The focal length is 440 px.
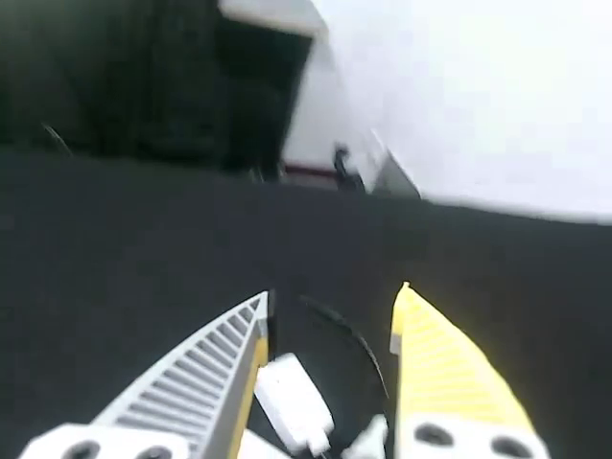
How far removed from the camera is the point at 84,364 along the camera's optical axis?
10.21 inches

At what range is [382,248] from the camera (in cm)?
41.8

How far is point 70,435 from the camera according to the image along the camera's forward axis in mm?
69

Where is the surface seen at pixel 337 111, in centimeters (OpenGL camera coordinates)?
(9.7, 36.7, -135.7)

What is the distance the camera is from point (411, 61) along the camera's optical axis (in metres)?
1.124

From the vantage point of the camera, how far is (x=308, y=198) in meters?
0.452

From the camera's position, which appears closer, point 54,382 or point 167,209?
point 54,382

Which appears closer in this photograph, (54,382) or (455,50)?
(54,382)

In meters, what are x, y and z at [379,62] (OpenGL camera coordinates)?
(0.202, 0.460, -1.206)

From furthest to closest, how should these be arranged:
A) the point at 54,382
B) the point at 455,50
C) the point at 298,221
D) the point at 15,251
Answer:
the point at 455,50, the point at 298,221, the point at 15,251, the point at 54,382

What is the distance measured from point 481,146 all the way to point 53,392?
0.960 metres

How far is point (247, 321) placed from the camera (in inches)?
4.41

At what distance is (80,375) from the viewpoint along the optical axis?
0.254 m

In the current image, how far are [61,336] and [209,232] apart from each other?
0.142 m

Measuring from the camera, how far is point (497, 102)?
37.41 inches

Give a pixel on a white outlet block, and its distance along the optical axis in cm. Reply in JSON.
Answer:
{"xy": [293, 403], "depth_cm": 25.4}

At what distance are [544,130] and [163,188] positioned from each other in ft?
2.531

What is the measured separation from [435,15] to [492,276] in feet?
2.767
